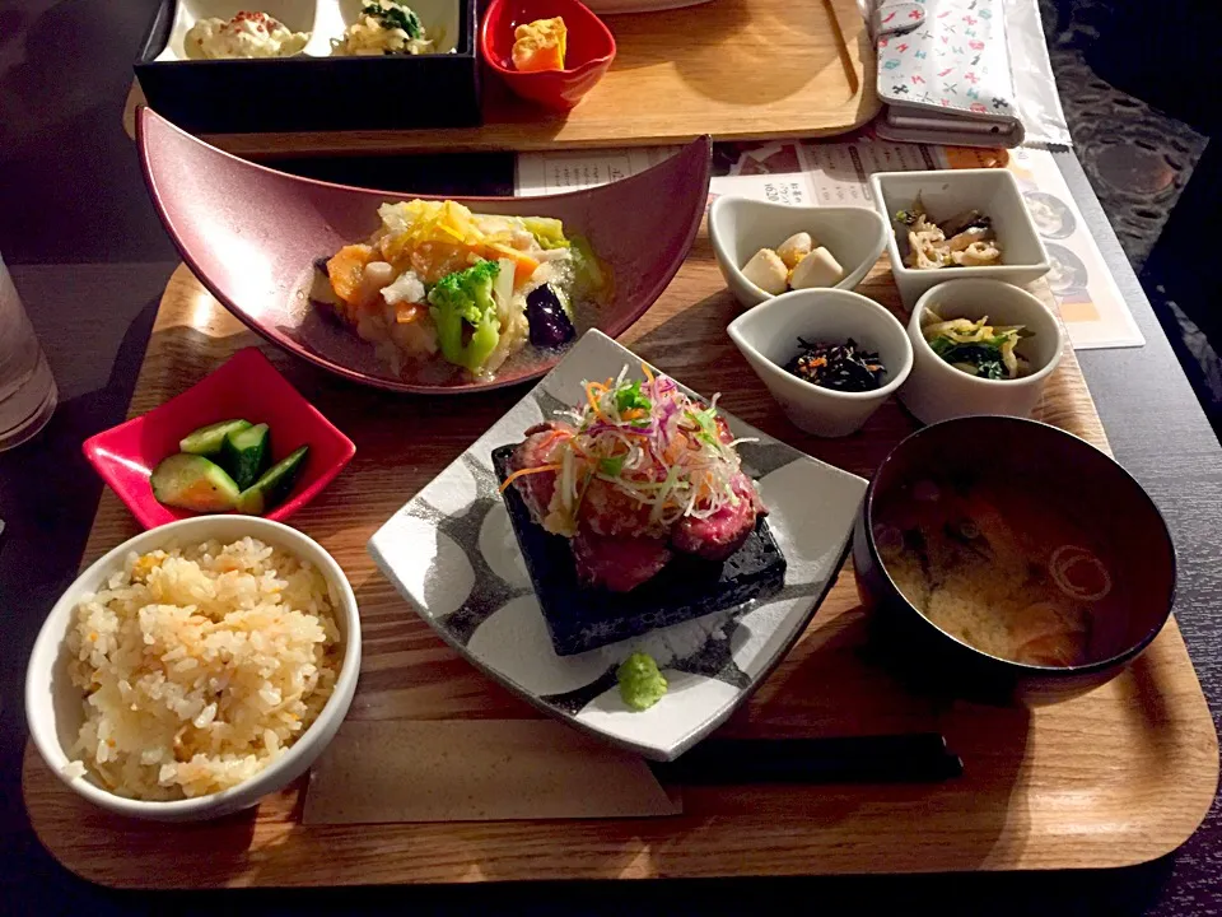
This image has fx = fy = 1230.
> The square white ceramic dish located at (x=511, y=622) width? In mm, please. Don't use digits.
One hundred sixty millimetres
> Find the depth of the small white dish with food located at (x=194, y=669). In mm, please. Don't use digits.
Three hundred ninety millimetres
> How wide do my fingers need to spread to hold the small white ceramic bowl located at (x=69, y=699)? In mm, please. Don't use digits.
One hundred ten millimetres
